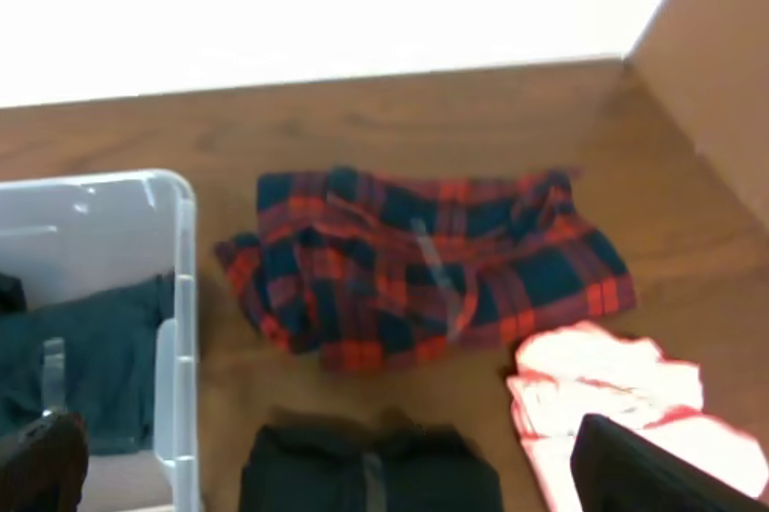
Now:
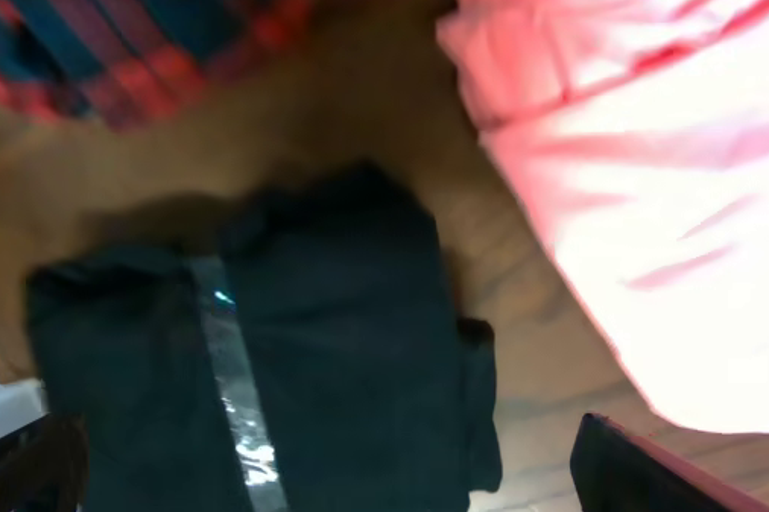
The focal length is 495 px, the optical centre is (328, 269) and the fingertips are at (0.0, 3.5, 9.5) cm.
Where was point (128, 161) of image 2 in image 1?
[315, 387]
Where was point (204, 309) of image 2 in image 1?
[367, 483]
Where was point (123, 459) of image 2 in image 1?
out of view
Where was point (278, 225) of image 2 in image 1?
[416, 451]
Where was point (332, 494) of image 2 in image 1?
out of view
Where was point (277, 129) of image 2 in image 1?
[407, 400]
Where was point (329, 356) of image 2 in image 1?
out of view
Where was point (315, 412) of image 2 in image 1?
out of view
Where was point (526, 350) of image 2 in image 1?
out of view
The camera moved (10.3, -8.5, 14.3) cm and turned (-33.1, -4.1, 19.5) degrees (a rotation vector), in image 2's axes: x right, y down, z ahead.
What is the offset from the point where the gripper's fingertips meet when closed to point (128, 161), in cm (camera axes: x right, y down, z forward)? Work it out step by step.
Same point in image 1: (315, 387)
Lens distortion: small
With the camera's turn undone = (315, 387) rotated by (33.1, 4.1, -19.5) degrees = (342, 89)
Parallax in x = 342 - 128 = 214 px
Pixels from centre = 342 - 328 = 14 px
Depth = (focal length * move right - pixels from centre * move ahead) / parallax = (495 * 10.3 - 14 * 14.3) / 214 = (5098.5 - 200.2) / 214 = 4898.3 / 214 = 22.9 cm
Right of the camera = (x - centre x) * depth / focal length = (128 - 328) * 22.9 / 495 = -9.3 cm
Down from the camera = (y - centre y) * depth / focal length = (161 - 269) * 22.9 / 495 = -5.0 cm
Offset = (right, down, depth) - fingertips = (-9.3, -5.0, 22.9) - (0.0, 3.5, 9.5) = (-9.3, -8.5, 13.4) cm
If I closed now, would that point be between the fingertips? no
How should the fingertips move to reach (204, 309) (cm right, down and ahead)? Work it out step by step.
Same point in image 1: (367, 483)
Lens distortion: small
With the camera's turn undone = (367, 483) rotated by (33.1, 4.1, -19.5) degrees = (418, 160)
Parallax in x = 418 - 204 = 214 px
Pixels from centre = 418 - 328 = 90 px
Depth = (focal length * move right - pixels from centre * move ahead) / parallax = (495 * 10.3 - 90 * 14.3) / 214 = (5098.5 - 1287) / 214 = 3811.5 / 214 = 17.8 cm
Right of the camera = (x - centre x) * depth / focal length = (204 - 328) * 17.8 / 495 = -4.5 cm
Down from the camera = (y - centre y) * depth / focal length = (309 - 269) * 17.8 / 495 = 1.4 cm
Offset = (right, down, depth) - fingertips = (-4.5, 1.4, 17.8) - (0.0, 3.5, 9.5) = (-4.5, -2.1, 8.3) cm
If I closed now, would that point be between the fingertips? no
